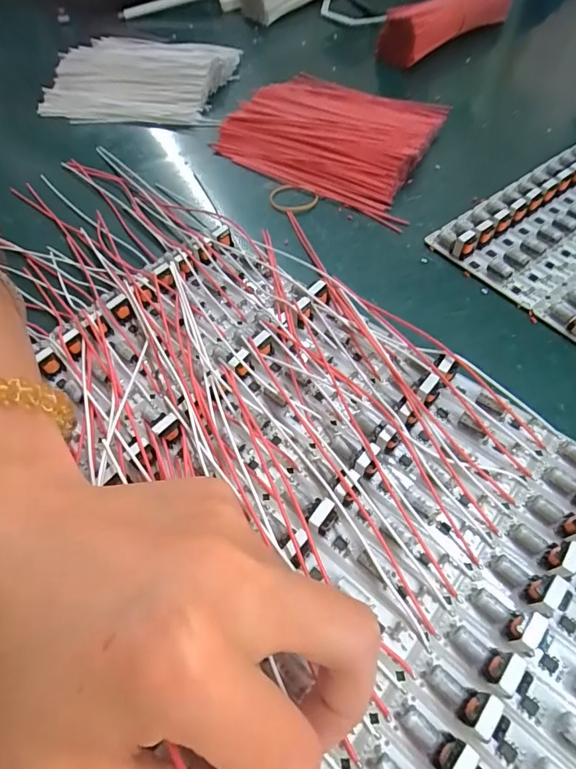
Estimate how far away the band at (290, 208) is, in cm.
28.9
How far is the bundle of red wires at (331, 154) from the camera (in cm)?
31.8
